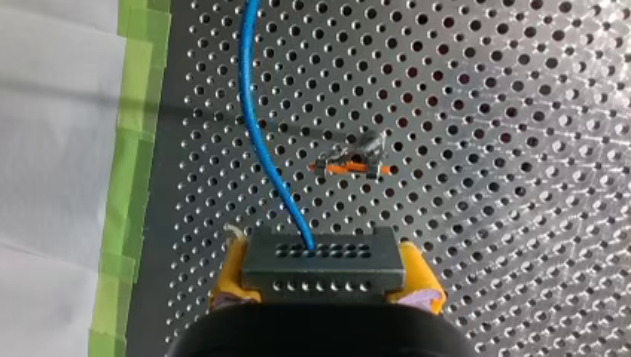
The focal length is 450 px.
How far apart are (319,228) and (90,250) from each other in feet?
0.786

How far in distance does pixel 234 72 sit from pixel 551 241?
11.71 inches

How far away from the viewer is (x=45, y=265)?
472 mm

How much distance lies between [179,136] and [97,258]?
0.519 ft

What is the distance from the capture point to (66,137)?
0.438 meters

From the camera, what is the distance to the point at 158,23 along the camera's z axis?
39.3 centimetres

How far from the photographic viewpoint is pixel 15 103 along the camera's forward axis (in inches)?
17.52

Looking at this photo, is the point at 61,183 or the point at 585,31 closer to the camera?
the point at 585,31

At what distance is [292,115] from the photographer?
0.385 metres

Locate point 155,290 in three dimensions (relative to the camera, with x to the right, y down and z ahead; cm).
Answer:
(-16.1, 9.9, 44.6)

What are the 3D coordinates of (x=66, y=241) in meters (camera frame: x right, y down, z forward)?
(-0.257, 0.052, 0.461)

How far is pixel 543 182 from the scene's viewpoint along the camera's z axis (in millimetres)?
353

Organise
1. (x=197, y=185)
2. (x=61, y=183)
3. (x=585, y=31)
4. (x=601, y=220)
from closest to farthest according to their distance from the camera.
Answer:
(x=585, y=31) < (x=601, y=220) < (x=197, y=185) < (x=61, y=183)

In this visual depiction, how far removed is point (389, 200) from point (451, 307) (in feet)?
0.359

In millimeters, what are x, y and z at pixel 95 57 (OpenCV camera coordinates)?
(-203, -123, 413)

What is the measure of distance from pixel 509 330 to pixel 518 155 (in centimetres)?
15.0

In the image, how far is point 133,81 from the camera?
1.341 ft

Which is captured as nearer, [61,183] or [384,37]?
[384,37]

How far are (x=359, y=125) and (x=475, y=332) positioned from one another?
0.204 m

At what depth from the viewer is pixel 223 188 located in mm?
410

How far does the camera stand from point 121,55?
0.407m

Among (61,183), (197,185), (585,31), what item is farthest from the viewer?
(61,183)
